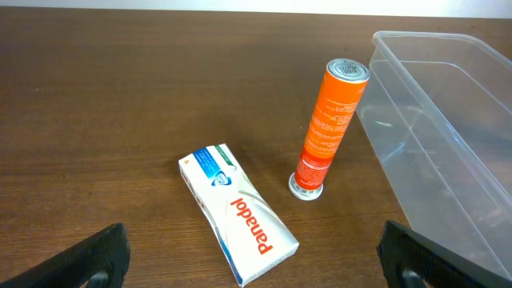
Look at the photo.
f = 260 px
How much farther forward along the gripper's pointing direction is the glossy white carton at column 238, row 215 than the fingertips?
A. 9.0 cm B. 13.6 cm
A
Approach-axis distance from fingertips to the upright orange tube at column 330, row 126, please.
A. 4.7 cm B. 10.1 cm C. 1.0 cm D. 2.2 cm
B
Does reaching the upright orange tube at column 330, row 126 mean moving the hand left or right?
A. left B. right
B
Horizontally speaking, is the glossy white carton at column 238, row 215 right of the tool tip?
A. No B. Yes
A
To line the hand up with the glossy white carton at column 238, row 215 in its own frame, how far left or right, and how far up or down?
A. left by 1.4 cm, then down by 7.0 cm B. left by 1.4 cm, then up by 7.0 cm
A
